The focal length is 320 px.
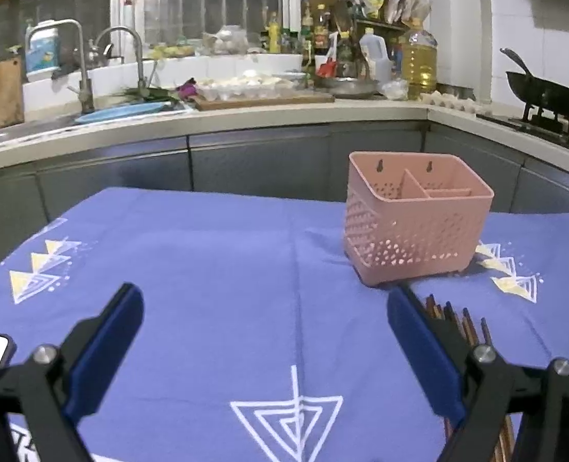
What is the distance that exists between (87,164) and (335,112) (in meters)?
0.640

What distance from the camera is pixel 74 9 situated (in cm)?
82.3

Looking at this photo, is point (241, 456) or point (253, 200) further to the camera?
point (253, 200)

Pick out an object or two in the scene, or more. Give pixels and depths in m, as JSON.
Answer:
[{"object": "chopsticks", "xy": [474, 334], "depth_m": 0.265}, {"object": "holder", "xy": [414, 223], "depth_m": 0.303}]

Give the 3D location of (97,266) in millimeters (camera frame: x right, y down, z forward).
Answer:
(-228, 47, 342)

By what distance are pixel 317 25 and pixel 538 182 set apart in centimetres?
112.5

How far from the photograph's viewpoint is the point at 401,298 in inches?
4.09

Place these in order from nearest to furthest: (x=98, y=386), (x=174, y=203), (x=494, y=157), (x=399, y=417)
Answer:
(x=98, y=386) → (x=399, y=417) → (x=174, y=203) → (x=494, y=157)

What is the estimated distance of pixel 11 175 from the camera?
0.537 meters

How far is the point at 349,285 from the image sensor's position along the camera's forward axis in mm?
341

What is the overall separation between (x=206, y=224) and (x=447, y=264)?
0.329m

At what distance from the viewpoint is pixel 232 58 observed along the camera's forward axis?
1105 millimetres

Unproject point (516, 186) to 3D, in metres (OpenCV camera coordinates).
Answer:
(0.627, -0.104, 0.685)

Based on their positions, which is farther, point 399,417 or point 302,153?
point 302,153

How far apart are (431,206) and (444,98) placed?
919 millimetres

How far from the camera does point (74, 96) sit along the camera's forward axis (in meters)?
0.918

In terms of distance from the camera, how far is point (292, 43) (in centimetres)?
119.9

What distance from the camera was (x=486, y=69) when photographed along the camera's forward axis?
3.465 ft
